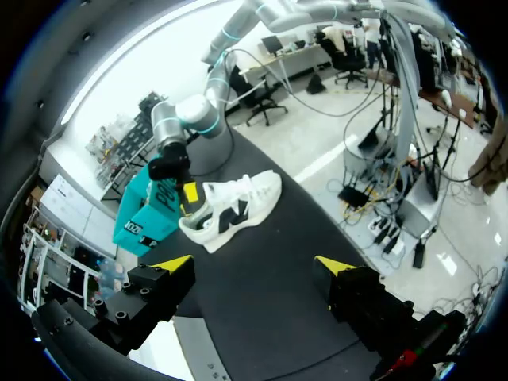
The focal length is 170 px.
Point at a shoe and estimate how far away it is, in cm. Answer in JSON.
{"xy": [239, 204], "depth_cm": 39.5}
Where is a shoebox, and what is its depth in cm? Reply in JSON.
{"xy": [148, 212], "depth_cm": 47.3}
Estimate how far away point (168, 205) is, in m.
0.57
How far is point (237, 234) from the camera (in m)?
0.44
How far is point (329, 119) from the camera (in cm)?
178.3
